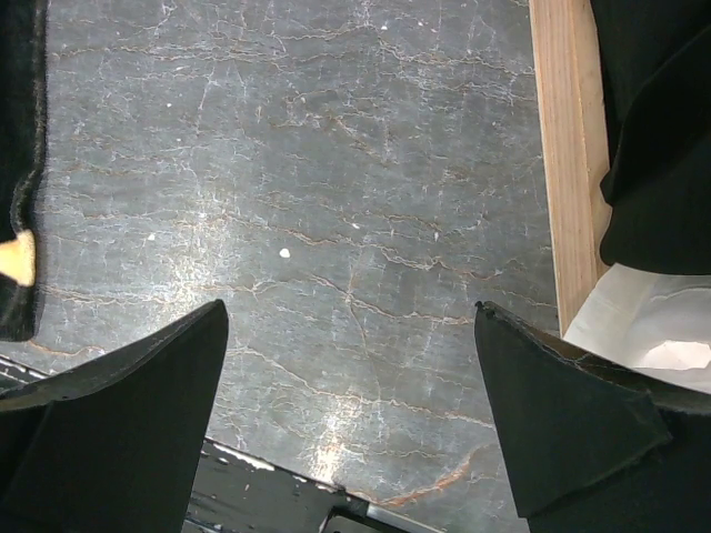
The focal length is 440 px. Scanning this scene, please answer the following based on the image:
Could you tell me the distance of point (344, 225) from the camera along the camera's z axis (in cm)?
31.7

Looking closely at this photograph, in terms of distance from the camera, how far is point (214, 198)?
1.032 feet

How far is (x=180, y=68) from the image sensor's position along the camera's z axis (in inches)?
12.24

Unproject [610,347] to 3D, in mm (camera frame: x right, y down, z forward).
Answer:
(155, 48, 261)

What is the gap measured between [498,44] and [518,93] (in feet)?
0.126

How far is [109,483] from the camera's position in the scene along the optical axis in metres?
0.077

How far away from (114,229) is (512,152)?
0.296m

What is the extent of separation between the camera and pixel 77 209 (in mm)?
313

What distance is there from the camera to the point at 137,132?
0.312m

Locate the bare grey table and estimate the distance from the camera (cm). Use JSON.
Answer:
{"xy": [350, 422], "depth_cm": 32.2}

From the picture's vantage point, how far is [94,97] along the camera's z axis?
1.019 feet

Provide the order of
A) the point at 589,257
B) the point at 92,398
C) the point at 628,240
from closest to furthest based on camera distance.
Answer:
the point at 92,398 → the point at 628,240 → the point at 589,257

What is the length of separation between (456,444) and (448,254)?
0.468 ft

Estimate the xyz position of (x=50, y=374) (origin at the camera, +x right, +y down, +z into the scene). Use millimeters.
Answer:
(-225, 79, 317)

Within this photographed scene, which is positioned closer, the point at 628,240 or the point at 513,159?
the point at 628,240

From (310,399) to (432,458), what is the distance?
0.335ft

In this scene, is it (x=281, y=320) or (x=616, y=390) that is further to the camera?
(x=281, y=320)

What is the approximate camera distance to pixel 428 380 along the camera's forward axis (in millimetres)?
322
